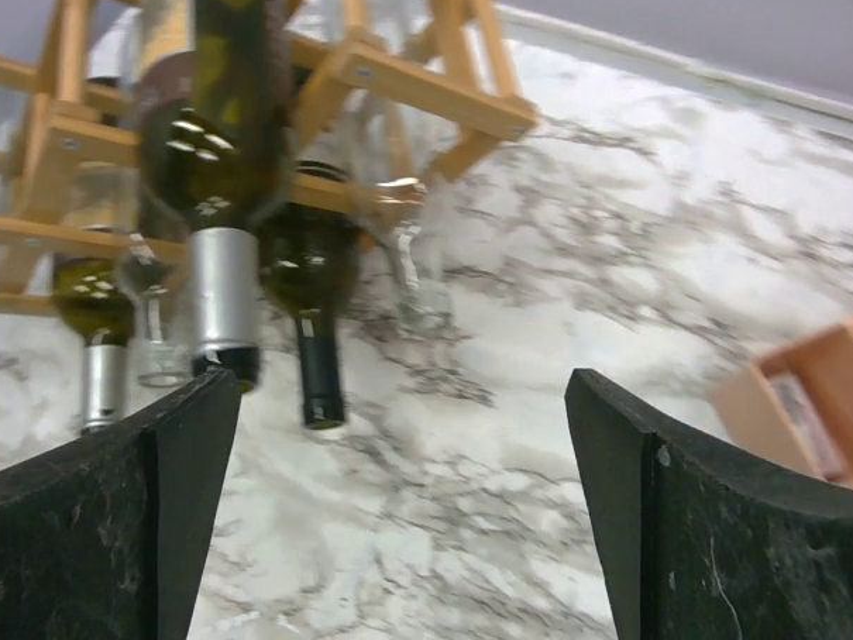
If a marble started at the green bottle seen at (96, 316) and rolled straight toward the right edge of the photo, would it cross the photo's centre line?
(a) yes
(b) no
(a)
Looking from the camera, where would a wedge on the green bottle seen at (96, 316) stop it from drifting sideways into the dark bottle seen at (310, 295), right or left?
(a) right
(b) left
(a)
